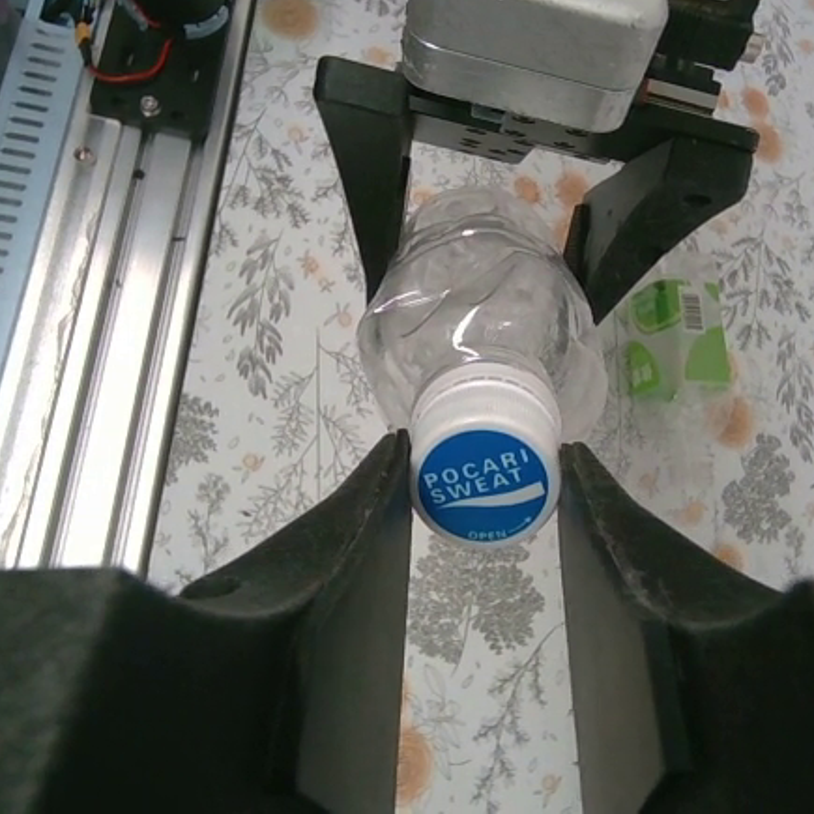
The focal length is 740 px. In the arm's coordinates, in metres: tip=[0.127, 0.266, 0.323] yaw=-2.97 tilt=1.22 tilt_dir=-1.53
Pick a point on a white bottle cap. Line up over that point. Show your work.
White bottle cap: at (483, 420)
Where the gripper would land: (489, 456)
Gap right in the image ≈ -0.007 m
Gap up in the image ≈ 0.003 m
Image right, in the arm's axes = (cos(yaw), sin(yaw)) = (cos(-2.97), sin(-2.97)) = (-0.985, -0.171)
Image up, in the arm's axes = (-sin(yaw), cos(yaw)) = (0.171, -0.985)
Move = gap right * image right + gap up * image up = -0.007 * (-0.985, -0.171) + 0.003 * (0.171, -0.985) = (0.007, -0.002) m
New position = tip + move = (0.127, 0.266) + (0.007, -0.002) = (0.134, 0.264) m
Distance to move = sqrt(0.007^2 + (-0.002)^2) = 0.007 m
Lined up before moving (within 0.02 m)? 0.007 < 0.02, so yes
